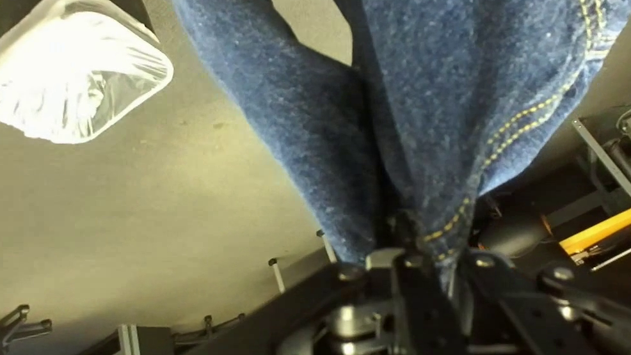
[request] Looking at this photo, what's the depth of the jacket @ (465,77) (inches)? Just the number.
[reply] 5.8
[request] Depth comparison between pixel (462,217) and the plastic-lined bin @ (81,71): which is farther?
[reply] plastic-lined bin @ (81,71)
[request] Pixel (496,23) is how far from the camera (inches)? Just the number.
[reply] 5.6
[request] Say the depth of pixel (329,48). Report lengths in inches. Just the number.
[reply] 82.6
